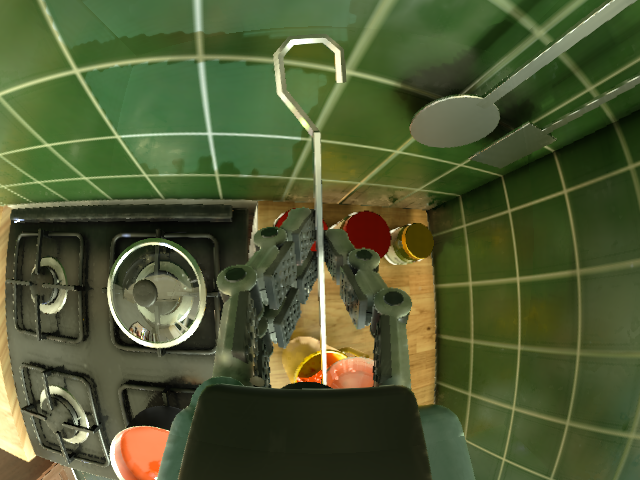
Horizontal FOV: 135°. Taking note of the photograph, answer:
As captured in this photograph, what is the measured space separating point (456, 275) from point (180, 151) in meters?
0.512

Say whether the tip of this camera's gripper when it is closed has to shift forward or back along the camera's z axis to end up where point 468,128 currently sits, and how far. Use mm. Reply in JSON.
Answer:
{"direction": "forward", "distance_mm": 46}

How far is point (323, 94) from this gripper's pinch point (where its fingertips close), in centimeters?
14.4

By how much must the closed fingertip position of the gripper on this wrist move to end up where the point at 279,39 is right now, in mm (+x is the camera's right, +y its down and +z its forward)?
(-27, -140, 0)

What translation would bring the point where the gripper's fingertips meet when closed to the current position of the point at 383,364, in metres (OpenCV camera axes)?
(0.020, 0.032, -0.070)

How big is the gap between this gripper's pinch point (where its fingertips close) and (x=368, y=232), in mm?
260

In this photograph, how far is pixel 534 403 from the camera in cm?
27.1

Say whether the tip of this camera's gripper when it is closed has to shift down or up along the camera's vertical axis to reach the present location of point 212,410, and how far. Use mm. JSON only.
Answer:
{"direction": "down", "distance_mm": 17}

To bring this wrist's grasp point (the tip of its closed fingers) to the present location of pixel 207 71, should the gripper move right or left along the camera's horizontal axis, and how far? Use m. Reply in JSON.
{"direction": "left", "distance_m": 0.085}

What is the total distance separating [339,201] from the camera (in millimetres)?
507

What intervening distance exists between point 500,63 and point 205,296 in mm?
468

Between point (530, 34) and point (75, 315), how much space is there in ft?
2.393

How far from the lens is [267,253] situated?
0.348 ft

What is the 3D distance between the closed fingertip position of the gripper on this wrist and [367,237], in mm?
258

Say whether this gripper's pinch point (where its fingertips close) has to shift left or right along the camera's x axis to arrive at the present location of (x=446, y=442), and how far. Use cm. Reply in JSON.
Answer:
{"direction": "right", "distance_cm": 2.6}

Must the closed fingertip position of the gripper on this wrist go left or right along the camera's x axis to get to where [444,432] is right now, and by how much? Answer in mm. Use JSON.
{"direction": "right", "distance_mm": 26}

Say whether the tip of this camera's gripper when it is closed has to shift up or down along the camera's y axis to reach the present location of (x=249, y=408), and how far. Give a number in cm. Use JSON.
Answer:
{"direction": "down", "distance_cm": 1.6}

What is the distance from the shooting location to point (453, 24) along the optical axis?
0.124 metres

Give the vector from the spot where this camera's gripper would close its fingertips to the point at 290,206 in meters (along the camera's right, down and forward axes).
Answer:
(-0.054, -0.067, 0.350)

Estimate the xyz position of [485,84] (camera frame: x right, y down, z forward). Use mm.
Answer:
(144, -135, 179)
